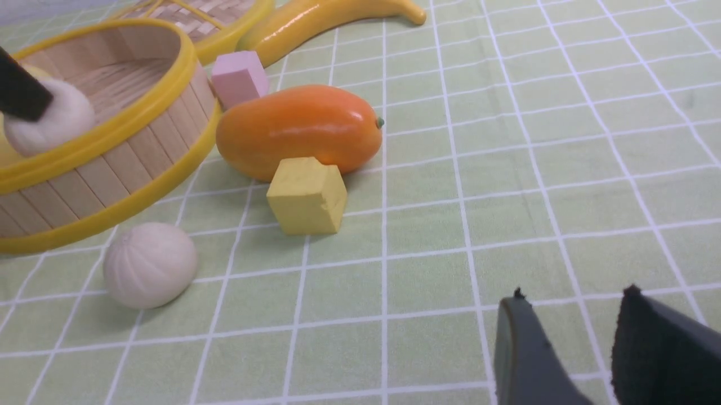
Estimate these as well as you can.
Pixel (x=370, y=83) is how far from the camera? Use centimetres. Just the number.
43.1
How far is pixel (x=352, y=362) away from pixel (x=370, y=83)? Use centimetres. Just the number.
25.7
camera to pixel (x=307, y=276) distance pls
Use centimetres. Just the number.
29.4
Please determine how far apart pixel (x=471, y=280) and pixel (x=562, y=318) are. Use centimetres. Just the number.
4.8
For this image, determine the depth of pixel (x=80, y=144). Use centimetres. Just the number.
32.6
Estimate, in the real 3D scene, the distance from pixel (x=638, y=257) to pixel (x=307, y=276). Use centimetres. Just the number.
17.5
